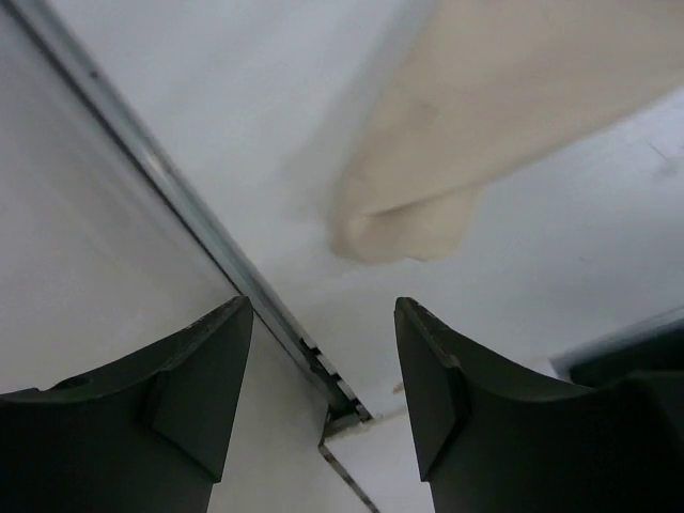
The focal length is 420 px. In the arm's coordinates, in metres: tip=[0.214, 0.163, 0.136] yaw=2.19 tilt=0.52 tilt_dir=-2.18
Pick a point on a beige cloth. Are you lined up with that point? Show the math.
Beige cloth: pixel (504, 80)
Going straight down, the gripper lands at: (364, 214)
Offset right in the picture ≈ 0.073 m
Offset up in the picture ≈ 0.077 m
Picture right, in the arm's axes = (cos(yaw), sin(yaw)) = (cos(2.19), sin(2.19)) = (-0.580, 0.814)
Picture up, in the arm's axes = (-sin(yaw), cos(yaw)) = (-0.814, -0.580)
Move = offset right × picture right + offset up × picture up = 0.073 × (-0.580, 0.814) + 0.077 × (-0.814, -0.580) = (-0.105, 0.015) m
Goal = tip + move = (0.214, 0.163) + (-0.105, 0.015) = (0.109, 0.178) m
Distance to move = √((-0.105)² + 0.015²) = 0.106 m
Lined up (within 0.02 m)? 0.106 ≥ 0.02, so no
